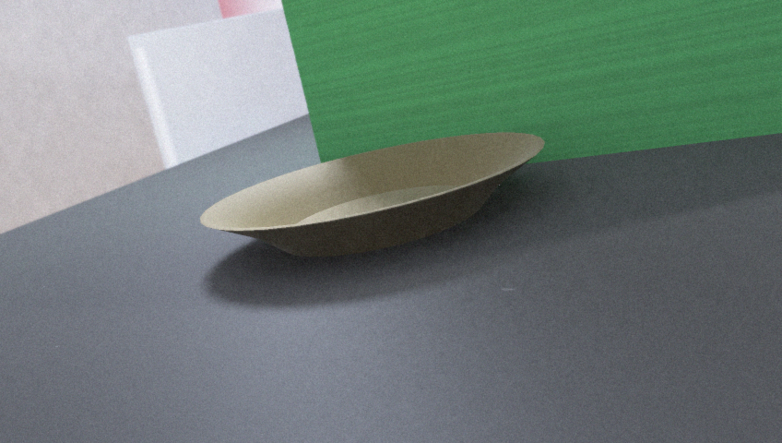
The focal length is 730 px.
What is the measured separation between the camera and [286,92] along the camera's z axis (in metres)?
1.836

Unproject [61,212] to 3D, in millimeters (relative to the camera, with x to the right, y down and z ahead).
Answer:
(-266, -7, 587)

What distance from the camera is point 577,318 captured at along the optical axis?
17.5 centimetres

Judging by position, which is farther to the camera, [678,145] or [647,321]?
[678,145]

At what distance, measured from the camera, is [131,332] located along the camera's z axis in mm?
241

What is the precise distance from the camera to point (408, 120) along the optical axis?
0.390 meters

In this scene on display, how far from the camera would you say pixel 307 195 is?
35.5cm

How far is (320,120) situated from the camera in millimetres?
415

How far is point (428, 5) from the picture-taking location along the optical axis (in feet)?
1.199

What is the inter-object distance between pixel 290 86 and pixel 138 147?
2538 millimetres

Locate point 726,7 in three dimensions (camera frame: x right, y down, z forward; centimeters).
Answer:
(14.2, -9.0, 30.7)

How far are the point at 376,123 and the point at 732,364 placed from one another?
11.09 inches

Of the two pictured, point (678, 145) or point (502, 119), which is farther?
point (502, 119)

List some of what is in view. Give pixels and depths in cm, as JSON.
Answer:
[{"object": "plate", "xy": [375, 191], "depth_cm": 35.7}]

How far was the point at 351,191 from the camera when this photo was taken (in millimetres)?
359

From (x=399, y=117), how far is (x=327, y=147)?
1.99 inches

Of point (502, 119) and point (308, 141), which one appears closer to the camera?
point (502, 119)

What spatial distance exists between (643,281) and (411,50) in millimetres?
222
